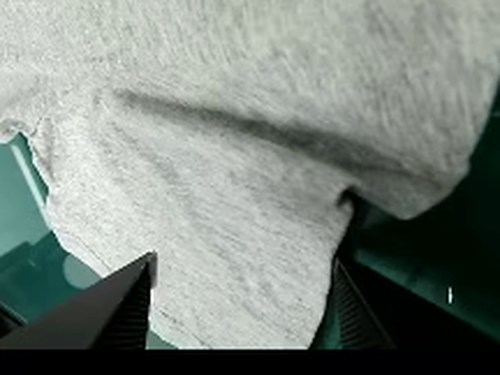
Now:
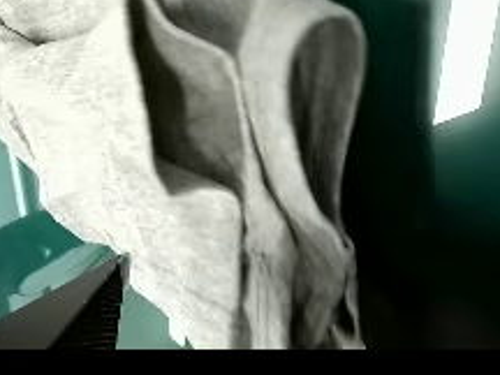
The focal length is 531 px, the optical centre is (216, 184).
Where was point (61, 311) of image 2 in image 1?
on the gripper
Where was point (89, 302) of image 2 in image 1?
on the gripper
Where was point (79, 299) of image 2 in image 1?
on the gripper
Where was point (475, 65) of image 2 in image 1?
out of view
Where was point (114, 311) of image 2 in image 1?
on the gripper
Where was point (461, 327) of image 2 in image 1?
on the gripper
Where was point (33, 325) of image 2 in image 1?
on the gripper
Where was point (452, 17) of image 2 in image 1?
out of view
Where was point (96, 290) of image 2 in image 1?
on the gripper
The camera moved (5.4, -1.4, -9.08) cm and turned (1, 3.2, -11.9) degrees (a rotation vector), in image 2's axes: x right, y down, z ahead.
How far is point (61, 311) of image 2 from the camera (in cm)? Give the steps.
Same point in image 1: it moves with the camera, so can't triangulate
Depth ≈ 12.3 cm
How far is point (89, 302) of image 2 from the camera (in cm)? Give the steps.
Same point in image 1: it moves with the camera, so can't triangulate
Depth ≈ 13.1 cm
